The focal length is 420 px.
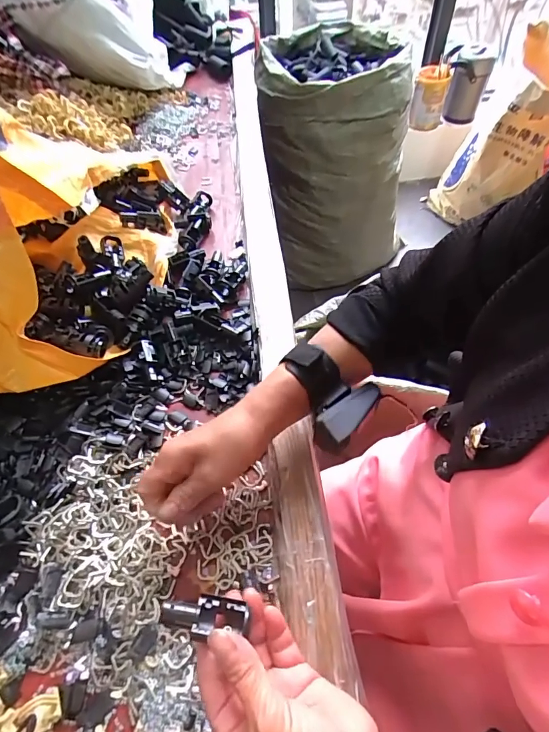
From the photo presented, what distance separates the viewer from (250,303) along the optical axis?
53.0 cm

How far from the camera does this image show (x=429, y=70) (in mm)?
1450

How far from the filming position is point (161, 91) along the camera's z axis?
84.1 centimetres

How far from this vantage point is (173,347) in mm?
469

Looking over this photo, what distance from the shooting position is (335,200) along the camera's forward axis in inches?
43.97

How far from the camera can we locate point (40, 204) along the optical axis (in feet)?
1.361

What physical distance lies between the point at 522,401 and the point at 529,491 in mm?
43

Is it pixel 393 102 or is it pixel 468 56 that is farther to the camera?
pixel 468 56

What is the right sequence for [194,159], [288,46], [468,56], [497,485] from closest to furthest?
[497,485] → [194,159] → [288,46] → [468,56]

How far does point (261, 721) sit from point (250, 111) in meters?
1.169

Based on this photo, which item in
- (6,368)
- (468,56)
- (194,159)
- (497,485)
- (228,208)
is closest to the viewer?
(497,485)

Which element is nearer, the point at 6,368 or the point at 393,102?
the point at 6,368

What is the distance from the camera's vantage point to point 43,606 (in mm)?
326

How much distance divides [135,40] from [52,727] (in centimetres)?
99.5

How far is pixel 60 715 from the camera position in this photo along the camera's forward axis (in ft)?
0.957

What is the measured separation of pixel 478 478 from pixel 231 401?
0.274 metres

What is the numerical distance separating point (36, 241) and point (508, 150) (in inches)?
51.92

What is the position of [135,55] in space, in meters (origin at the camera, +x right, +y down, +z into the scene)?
(-0.260, -0.582, 0.786)

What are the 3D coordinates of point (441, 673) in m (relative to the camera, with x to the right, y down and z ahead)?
(0.121, 0.223, 0.304)

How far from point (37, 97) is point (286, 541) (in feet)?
2.695

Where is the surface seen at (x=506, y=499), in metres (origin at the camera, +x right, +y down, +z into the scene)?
(0.109, 0.063, 0.198)

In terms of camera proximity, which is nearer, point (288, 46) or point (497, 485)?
point (497, 485)

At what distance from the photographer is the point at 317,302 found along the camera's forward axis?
4.905ft
